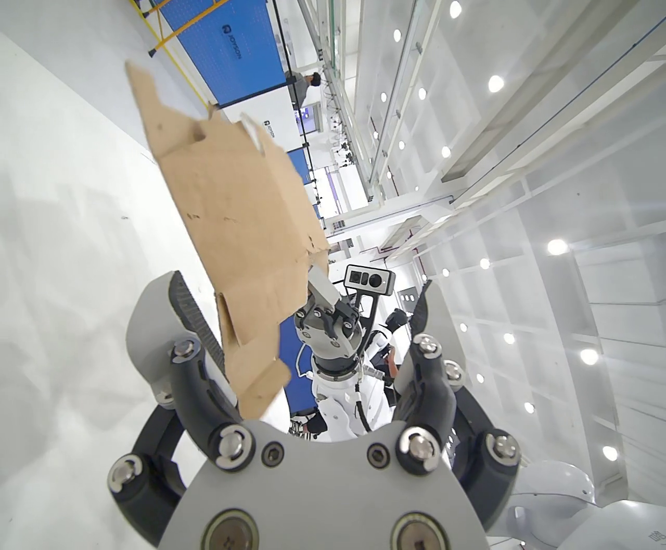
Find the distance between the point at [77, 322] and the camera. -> 8.2 in
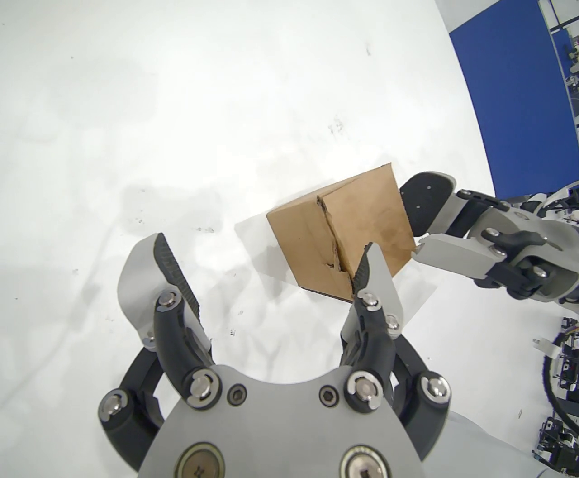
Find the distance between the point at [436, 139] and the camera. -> 13.8 in
